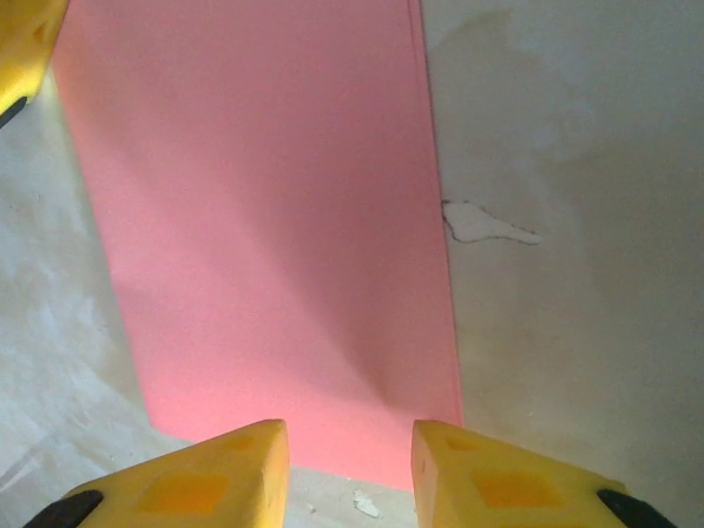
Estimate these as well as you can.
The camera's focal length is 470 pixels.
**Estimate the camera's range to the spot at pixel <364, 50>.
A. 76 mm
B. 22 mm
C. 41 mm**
A. 76 mm

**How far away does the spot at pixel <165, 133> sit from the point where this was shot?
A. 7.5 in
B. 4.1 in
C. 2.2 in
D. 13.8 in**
B. 4.1 in

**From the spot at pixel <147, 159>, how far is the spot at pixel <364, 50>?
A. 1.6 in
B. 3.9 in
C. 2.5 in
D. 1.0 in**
C. 2.5 in

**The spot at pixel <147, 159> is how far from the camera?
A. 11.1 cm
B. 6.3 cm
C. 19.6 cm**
A. 11.1 cm

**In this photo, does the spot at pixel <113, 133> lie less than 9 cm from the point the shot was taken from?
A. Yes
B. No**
B. No

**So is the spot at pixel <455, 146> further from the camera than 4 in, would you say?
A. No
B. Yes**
A. No

